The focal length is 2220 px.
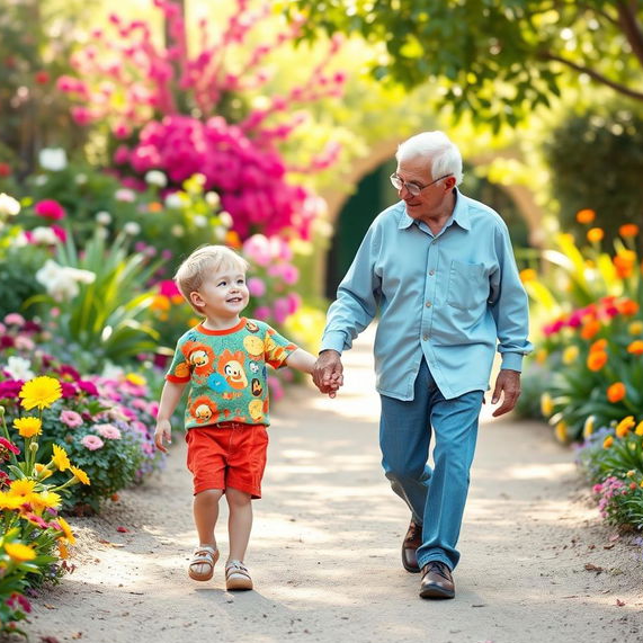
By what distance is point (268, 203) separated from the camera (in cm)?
2190

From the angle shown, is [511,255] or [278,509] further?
[278,509]

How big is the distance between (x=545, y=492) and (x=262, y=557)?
322cm

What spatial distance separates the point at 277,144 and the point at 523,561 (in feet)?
54.4

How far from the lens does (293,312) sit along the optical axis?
64.9 feet

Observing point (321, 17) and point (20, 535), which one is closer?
point (20, 535)

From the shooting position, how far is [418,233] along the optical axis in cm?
815

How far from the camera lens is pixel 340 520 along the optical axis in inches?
417

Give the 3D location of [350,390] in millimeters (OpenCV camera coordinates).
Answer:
(280, 657, 21216)

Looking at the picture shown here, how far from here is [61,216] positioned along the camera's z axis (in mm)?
16637

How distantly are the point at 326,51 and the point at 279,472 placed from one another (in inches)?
1090

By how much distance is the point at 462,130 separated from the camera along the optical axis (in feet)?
83.8

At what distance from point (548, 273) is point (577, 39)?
5774mm

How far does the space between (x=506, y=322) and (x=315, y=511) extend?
9.87 feet

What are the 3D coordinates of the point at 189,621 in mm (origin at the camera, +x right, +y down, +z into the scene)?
(-433, 984, 7291)

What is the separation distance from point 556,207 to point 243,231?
421 cm

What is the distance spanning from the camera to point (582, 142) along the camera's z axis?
23.7 meters

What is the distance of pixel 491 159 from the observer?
41987 mm

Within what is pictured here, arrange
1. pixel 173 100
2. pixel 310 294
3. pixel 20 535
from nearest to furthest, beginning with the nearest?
pixel 20 535, pixel 173 100, pixel 310 294

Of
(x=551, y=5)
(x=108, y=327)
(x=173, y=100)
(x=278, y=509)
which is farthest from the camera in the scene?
(x=173, y=100)

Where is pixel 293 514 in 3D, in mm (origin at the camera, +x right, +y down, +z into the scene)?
(-138, 941, 10850)

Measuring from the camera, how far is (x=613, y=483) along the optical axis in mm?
9624

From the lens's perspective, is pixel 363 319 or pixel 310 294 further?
pixel 310 294
